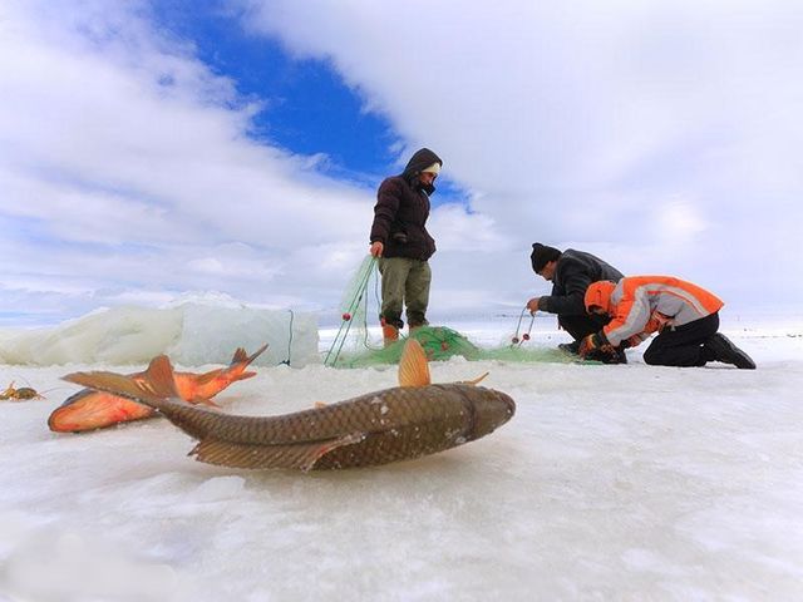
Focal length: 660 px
Estimate the distance between the camera and the dark trousers near (683, 344). Answer in metres. Reply in plain English. The depth is 4.54 metres.
Please tell me how long the black shoe near (728, 351) is. Answer in metres. Reply in plain English. I'd guess 0.38 metres.
What's the 3D distance the dark trousers near (683, 344) to the black shoe near (728, 351) (metres)? Reply in plain English. About 0.30 metres apart.
